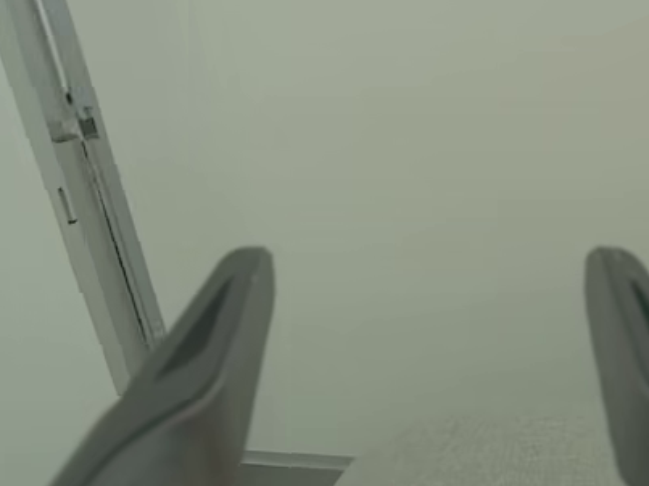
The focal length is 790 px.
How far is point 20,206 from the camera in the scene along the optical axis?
26.42 inches

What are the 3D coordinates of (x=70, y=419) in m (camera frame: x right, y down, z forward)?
(-0.227, 0.158, 0.727)

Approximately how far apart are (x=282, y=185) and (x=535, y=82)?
270 millimetres

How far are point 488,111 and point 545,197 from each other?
0.093 metres

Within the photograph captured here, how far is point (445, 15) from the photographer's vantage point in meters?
0.657

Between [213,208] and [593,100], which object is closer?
[593,100]

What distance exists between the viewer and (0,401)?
0.643 m

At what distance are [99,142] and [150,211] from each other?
0.089 metres

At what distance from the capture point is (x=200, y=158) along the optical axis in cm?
80.8

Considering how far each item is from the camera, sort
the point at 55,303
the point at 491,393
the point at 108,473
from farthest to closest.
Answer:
the point at 491,393
the point at 55,303
the point at 108,473

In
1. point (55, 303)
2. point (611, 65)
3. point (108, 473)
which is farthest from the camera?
point (55, 303)

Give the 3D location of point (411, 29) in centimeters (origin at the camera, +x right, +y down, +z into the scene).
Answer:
(7.7, -18.6, 67.3)

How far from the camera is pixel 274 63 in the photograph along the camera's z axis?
0.732m

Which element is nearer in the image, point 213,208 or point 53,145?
point 53,145

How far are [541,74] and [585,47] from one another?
1.66 inches

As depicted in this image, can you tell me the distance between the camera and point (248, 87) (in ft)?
2.469

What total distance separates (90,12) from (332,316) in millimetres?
387

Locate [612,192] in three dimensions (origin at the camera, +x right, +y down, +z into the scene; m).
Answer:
(0.254, -0.045, 0.668)

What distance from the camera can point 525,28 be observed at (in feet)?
2.088

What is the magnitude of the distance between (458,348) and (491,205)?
0.537ft

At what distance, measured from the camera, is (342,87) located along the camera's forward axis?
718 mm

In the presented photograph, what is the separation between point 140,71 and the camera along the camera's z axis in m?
0.787

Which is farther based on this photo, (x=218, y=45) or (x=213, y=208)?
(x=213, y=208)
